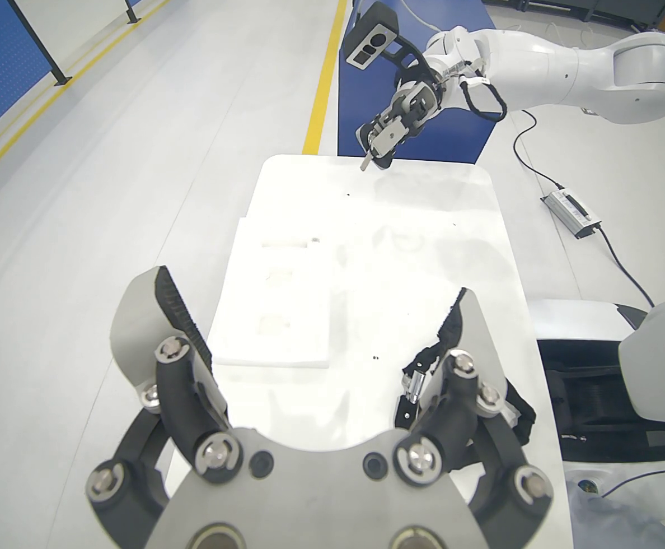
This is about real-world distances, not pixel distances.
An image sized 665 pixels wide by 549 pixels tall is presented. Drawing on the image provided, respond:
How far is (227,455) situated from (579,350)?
1.026 m

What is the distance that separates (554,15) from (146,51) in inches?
183.11

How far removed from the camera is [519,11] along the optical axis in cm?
293.9

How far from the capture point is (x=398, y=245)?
0.589 m

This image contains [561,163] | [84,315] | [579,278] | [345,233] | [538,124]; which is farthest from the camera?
[538,124]

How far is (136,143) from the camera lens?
172.4cm

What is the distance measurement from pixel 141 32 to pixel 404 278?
13.923 feet

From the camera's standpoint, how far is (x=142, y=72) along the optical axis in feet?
7.324

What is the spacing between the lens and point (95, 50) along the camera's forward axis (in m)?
2.552

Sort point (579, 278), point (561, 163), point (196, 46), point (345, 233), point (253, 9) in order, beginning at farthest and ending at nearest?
1. point (253, 9)
2. point (196, 46)
3. point (561, 163)
4. point (579, 278)
5. point (345, 233)

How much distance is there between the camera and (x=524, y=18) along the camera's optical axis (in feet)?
9.291

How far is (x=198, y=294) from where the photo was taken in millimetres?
1187

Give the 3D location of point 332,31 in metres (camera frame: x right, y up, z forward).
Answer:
(0.002, 2.404, 2.559)

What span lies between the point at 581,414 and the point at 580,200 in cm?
120.0

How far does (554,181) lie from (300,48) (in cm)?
233.7

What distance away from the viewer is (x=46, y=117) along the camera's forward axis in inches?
76.82

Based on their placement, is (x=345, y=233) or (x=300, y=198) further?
(x=300, y=198)

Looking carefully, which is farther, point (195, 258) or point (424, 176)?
point (195, 258)

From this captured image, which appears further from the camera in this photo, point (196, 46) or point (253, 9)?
point (253, 9)

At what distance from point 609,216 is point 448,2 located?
1419 mm

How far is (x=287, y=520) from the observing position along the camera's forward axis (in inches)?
1.89

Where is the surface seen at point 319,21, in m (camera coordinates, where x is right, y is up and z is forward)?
(-0.132, 2.644, 2.682)

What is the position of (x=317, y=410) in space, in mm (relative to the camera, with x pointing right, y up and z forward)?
(-24, -218, 424)
